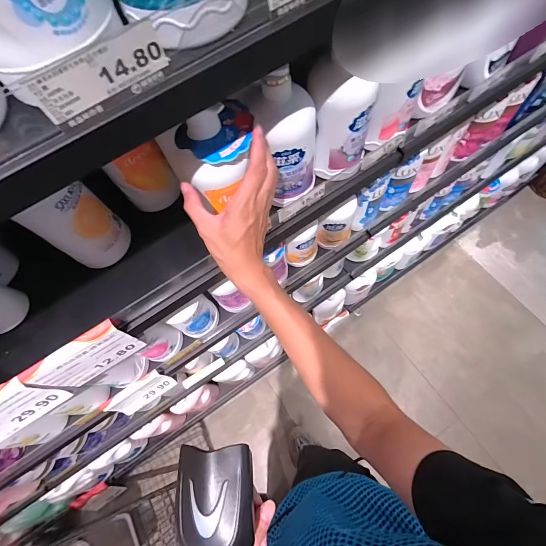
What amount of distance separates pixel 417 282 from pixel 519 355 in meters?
0.58

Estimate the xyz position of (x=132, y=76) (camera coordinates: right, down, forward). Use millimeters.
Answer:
(-99, -139, 217)

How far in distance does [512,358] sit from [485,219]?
2.481 ft

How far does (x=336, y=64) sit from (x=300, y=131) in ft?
0.31

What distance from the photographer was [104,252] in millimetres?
481

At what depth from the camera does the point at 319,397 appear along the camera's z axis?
0.38 meters

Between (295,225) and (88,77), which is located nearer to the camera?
(88,77)

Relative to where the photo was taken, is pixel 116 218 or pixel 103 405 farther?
pixel 103 405

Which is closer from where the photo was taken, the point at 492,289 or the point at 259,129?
the point at 259,129

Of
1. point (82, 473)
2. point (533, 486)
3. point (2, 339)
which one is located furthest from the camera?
point (533, 486)

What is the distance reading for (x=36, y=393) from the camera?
455mm

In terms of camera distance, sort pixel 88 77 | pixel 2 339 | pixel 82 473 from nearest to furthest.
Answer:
pixel 88 77 < pixel 2 339 < pixel 82 473

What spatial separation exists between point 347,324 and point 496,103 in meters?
1.06

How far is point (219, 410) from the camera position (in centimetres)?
141.9

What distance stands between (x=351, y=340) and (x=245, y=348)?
647mm

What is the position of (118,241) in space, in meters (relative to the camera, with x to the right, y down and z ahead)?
(-0.249, -0.050, 0.496)

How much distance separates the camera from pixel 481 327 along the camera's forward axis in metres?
1.55

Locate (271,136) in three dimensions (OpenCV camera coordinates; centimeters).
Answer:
(-0.2, -17.1, 38.7)

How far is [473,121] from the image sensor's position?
2.510 ft

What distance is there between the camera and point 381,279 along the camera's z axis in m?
1.43

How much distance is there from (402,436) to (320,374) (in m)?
0.10

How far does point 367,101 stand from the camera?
41.1 centimetres

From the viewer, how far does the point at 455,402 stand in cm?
139.1
